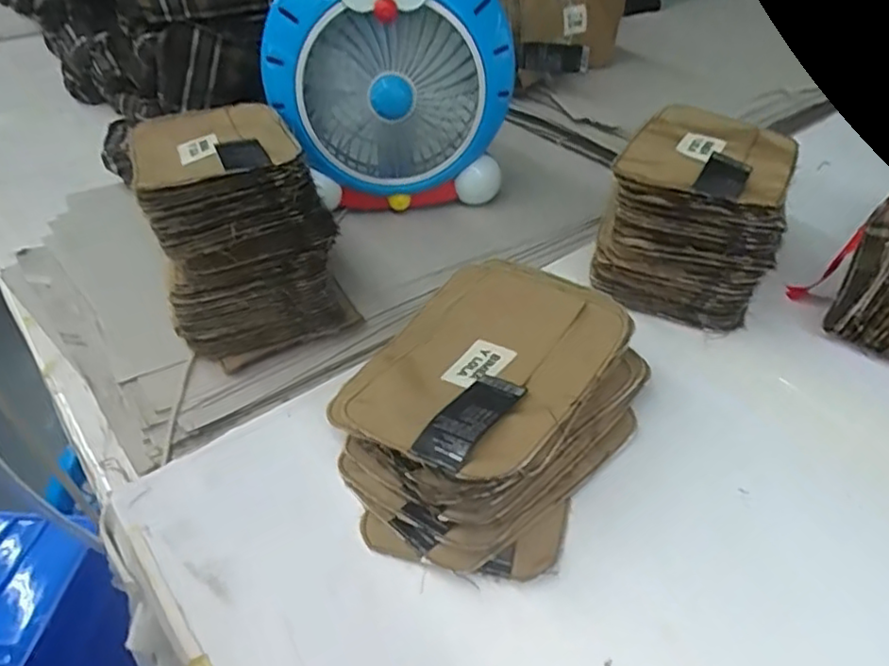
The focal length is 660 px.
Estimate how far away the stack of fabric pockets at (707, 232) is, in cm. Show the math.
Edge pixels: (720, 114), (666, 318)
True span ≈ 19.3 cm
Apparent span = √((720 - 666)² + (318 - 114)²) = 211 px
Depth = focal length · true span / apparent span = 660 · 19.3 / 211 = 60.4 cm
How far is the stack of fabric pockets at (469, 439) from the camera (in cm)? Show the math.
Edge pixels: (564, 279), (399, 559)
True span ≈ 23.0 cm
Apparent span = √((564 - 399)² + (559 - 279)²) = 325 px
Depth = focal length · true span / apparent span = 660 · 23.0 / 325 = 46.7 cm
